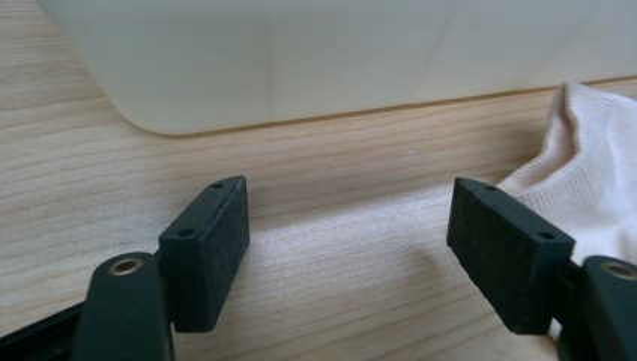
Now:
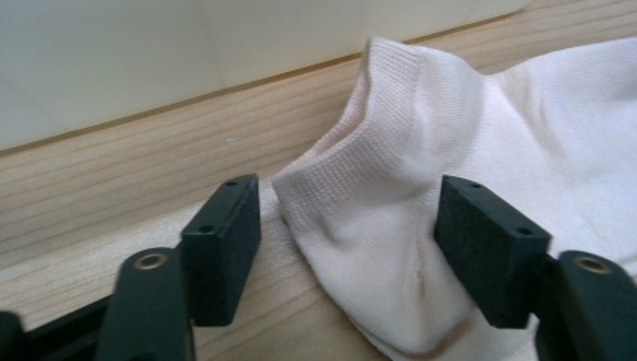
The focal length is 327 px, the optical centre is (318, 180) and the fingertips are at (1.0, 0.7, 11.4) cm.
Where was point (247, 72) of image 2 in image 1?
[432, 93]
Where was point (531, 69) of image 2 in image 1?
out of view
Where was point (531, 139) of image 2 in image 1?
out of view
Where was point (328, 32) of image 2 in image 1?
[514, 67]
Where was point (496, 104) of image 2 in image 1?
out of view
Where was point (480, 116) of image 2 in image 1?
out of view
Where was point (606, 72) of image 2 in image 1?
out of view
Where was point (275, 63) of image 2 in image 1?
[457, 89]
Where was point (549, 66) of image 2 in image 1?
out of view
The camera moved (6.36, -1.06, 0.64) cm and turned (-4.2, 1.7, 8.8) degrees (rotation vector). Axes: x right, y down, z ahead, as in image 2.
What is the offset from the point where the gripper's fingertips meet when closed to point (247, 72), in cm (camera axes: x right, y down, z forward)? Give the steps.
In image 1: (432, 93)
Lens distortion: small
Without the rotation = (432, 93) rotated by (4.2, -1.7, -8.8) degrees = (407, 52)
Shift in x = 407 - 247 = 160 px
Pixels from centre = 407 - 318 = 89 px
Depth = (focal length × move right - pixels from centre × move ahead) / shift = (327 × 6.36 - 89 × 0.64) / 160 = (2079.72 - 56.96) / 160 = 2022.76 / 160 = 12.6 cm
Right of the camera = (x - centre x) × depth / focal length = (247 - 318) × 12.6 / 327 = -2.7 cm
Down from the camera = (y - centre y) × depth / focal length = (72 - 180) × 12.6 / 327 = -4.2 cm
From the fingertips = (right, down, depth) - fingertips = (-2.7, -4.2, 12.6) - (1.0, 0.7, 11.4) = (-3.7, -4.9, 1.2) cm
Is that point where the fingertips would close? no
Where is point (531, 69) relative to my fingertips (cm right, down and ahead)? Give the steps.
In image 1: out of view, so can't triangulate
Depth ≈ 12.1 cm
Right of the camera = (x - centre x) × depth / focal length = (531 - 318) × 12.1 / 327 = 7.9 cm
Down from the camera = (y - centre y) × depth / focal length = (69 - 180) × 12.1 / 327 = -4.1 cm
From the fingertips = (right, down, depth) - fingertips = (7.9, -4.1, 12.1) - (1.0, 0.7, 11.4) = (6.9, -4.8, 0.7) cm
Is that point where the fingertips would close? no
